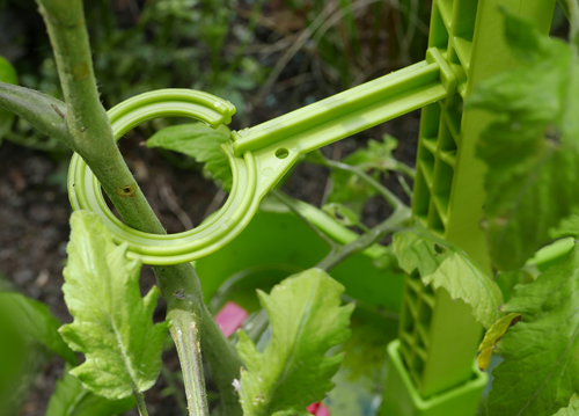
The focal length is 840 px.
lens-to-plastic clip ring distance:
25.6 cm
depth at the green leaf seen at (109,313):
25.2 cm
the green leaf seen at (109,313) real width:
3.0 cm
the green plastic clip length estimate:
13.1 cm
